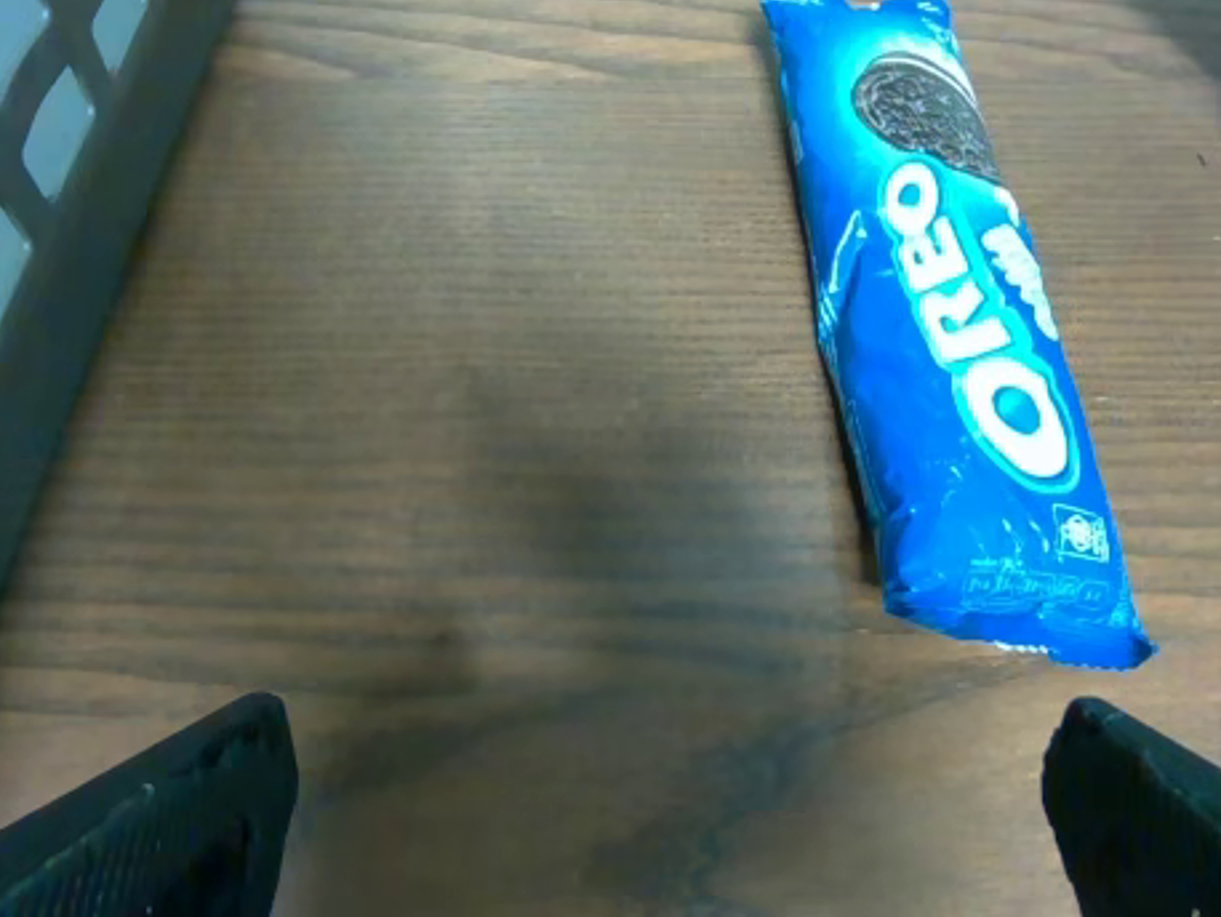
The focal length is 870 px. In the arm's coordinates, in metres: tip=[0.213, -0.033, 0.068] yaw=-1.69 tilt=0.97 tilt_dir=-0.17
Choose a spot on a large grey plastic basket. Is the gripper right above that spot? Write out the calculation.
Large grey plastic basket: at (3, 67)
Going straight down, the gripper lands at: (625, 821)
Error right in the picture: about -0.113 m
Error up in the picture: about 0.108 m
Picture right, in the arm's axes = (cos(yaw), sin(yaw)) = (cos(-1.69), sin(-1.69)) = (-0.119, -0.993)
Picture up, in the arm's axes = (-sin(yaw), cos(yaw)) = (0.993, -0.119)
Move = error right * picture right + error up * picture up = -0.113 * (-0.119, -0.993) + 0.108 * (0.993, -0.119) = (0.121, 0.099) m
Target = tip + move = (0.213, -0.033) + (0.121, 0.099) = (0.334, 0.066) m
Distance to move = sqrt(0.121^2 + 0.099^2) = 0.156 m
Lined up (within 0.02 m)? 0.156 >= 0.02, so no
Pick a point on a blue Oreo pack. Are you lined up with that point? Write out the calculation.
Blue Oreo pack: at (939, 342)
Going straight down, the gripper lands at: (625, 821)
Error right in the picture: about 0.066 m
Error up in the picture: about 0.096 m
Picture right, in the arm's axes = (cos(yaw), sin(yaw)) = (cos(-1.69), sin(-1.69)) = (-0.119, -0.993)
Picture up, in the arm's axes = (-sin(yaw), cos(yaw)) = (0.993, -0.119)
Move = error right * picture right + error up * picture up = 0.066 * (-0.119, -0.993) + 0.096 * (0.993, -0.119) = (0.087, -0.077) m
Target = tip + move = (0.213, -0.033) + (0.087, -0.077) = (0.300, -0.110) m
Distance to move = sqrt(0.087^2 + (-0.077)^2) = 0.116 m
Lined up (within 0.02 m)? 0.116 >= 0.02, so no
